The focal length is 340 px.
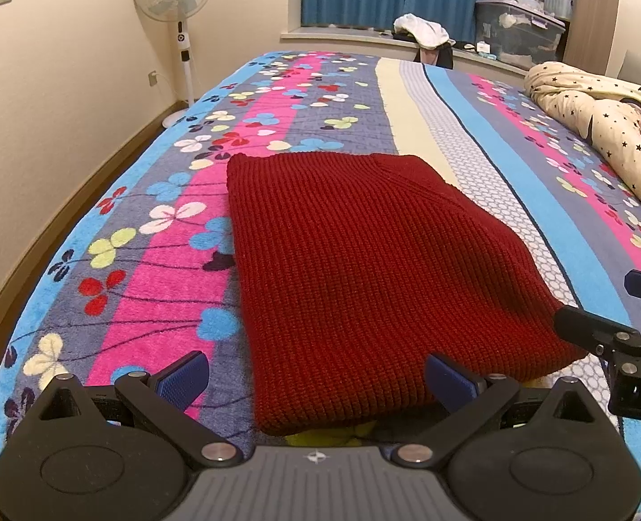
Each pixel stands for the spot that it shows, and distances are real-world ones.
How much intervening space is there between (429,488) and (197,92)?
2.296m

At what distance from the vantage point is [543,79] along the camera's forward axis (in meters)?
1.005

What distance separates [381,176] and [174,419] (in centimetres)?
28.2

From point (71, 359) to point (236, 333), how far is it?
16.1 centimetres

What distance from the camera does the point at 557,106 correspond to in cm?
94.8

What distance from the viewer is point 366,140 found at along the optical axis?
0.575 meters

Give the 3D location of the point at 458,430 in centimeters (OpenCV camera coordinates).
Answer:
(3.0, 3.6, 6.1)

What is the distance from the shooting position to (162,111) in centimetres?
178.1

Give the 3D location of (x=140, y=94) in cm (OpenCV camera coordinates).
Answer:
(-101.3, -94.9, 151.8)

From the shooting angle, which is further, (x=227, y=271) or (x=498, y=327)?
(x=227, y=271)

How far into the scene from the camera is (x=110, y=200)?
0.418 metres

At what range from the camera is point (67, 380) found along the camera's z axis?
0.069 metres

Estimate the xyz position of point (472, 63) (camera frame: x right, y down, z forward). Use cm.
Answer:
(95.7, -125.6, 168.2)

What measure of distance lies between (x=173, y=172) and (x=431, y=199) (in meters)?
0.386

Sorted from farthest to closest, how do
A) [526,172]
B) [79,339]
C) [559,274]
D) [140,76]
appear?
1. [140,76]
2. [526,172]
3. [559,274]
4. [79,339]

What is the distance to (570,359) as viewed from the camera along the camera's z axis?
0.183 m

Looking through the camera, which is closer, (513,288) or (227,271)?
(513,288)

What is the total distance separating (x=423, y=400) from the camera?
176 millimetres

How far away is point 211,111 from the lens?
67.8 centimetres

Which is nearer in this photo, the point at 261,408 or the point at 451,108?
the point at 261,408

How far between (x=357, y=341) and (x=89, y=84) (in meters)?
1.649

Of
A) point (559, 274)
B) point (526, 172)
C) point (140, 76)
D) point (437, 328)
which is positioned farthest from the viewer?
point (140, 76)

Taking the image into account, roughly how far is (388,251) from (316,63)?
1.161m
